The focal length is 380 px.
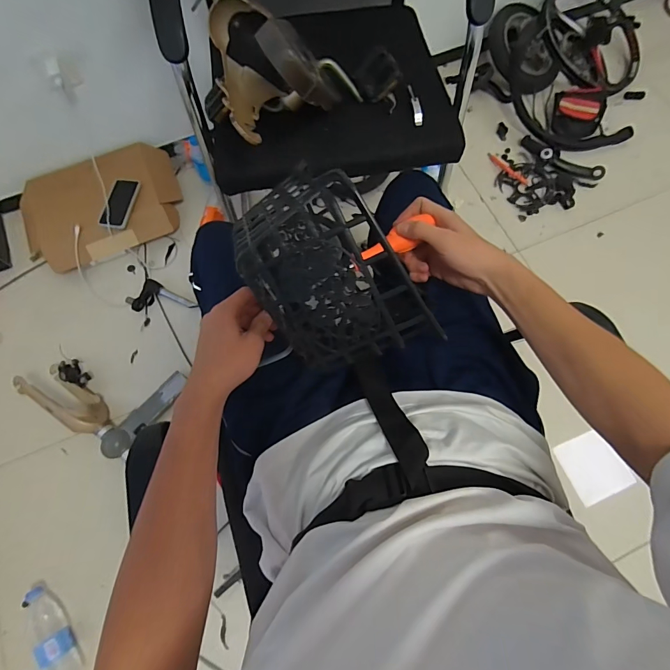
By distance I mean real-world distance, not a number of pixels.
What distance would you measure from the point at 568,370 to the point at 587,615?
0.215 metres

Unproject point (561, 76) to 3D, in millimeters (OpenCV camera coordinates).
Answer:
(780, -892, 1311)

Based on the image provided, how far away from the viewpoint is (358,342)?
382 millimetres

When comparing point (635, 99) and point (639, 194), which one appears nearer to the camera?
point (639, 194)

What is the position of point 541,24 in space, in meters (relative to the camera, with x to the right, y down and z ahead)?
(0.664, -0.999, 1.224)

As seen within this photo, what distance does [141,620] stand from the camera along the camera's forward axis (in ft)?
0.910

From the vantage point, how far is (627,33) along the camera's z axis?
1.333m

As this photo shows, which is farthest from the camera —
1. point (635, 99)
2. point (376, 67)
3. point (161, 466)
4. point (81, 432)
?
point (635, 99)

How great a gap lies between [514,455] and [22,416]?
4.057ft

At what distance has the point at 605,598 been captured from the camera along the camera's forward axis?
21.8 cm

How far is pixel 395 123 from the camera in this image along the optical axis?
72.3 centimetres

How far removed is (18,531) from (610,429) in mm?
1262

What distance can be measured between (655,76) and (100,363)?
204.8cm

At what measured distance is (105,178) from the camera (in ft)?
3.546

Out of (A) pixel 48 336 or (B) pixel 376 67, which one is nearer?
(B) pixel 376 67

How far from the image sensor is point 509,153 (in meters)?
1.249

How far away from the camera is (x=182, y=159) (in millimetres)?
1252

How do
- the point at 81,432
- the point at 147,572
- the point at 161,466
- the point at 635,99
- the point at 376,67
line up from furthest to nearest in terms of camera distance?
1. the point at 635,99
2. the point at 81,432
3. the point at 376,67
4. the point at 161,466
5. the point at 147,572

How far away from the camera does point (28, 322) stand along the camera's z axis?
1.097m

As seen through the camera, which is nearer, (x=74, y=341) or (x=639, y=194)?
(x=74, y=341)

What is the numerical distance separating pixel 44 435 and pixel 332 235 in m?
1.169

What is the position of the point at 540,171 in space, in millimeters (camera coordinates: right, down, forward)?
(653, -520, 1208)

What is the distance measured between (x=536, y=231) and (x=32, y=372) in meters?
1.515
